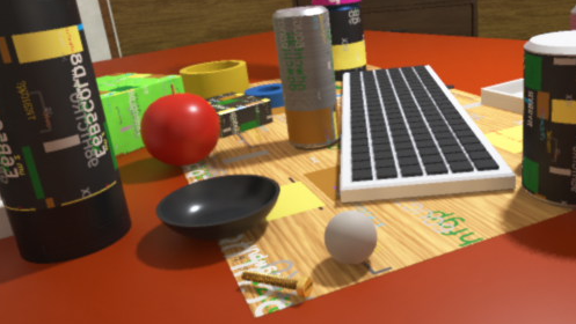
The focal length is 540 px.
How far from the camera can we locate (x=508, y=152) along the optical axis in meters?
0.457

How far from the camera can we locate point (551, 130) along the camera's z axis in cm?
33.4

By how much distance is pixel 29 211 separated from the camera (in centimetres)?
36.8

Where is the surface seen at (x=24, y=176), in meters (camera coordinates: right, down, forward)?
(-0.165, 0.009, 0.359)

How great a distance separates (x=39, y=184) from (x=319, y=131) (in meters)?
0.249

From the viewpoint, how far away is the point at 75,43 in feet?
1.177

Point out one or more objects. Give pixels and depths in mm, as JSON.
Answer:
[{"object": "bowl", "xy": [219, 206], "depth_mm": 418}, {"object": "can", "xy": [307, 76], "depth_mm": 500}, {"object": "ball", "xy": [350, 237], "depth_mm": 305}, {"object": "keyboard", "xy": [412, 140], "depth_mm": 476}]

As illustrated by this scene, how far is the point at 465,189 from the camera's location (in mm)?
388

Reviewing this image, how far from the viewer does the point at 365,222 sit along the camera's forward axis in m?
0.311

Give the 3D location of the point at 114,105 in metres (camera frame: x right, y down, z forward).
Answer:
(-0.178, -0.059, 0.577)

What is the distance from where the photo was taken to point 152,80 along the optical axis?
24.80 inches

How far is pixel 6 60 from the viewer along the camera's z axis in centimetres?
33.5
